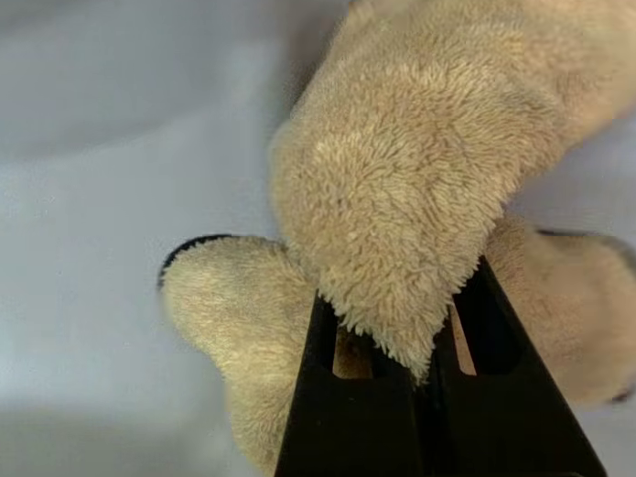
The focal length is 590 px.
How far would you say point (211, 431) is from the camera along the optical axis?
0.33 metres

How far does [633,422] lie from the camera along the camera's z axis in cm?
26.4

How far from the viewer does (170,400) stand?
34.3 centimetres

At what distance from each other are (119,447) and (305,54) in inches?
9.96

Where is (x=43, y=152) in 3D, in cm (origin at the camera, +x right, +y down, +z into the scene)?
(-16.7, -5.2, 36.4)

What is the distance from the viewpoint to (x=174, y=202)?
32.3 centimetres

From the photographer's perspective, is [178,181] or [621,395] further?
[178,181]

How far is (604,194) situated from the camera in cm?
25.5

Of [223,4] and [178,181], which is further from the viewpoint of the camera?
[178,181]

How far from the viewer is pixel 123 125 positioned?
13.08 inches

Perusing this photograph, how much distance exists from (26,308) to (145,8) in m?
0.20

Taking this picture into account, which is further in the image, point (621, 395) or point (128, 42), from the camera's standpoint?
point (128, 42)

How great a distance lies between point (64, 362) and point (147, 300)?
0.249ft

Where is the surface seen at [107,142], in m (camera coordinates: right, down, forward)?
(-0.120, -0.055, 0.341)

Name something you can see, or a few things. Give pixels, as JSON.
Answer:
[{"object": "towel", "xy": [441, 123]}]

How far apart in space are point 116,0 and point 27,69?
0.284 ft

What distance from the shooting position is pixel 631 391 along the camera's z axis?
263 millimetres

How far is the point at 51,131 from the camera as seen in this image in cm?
35.8
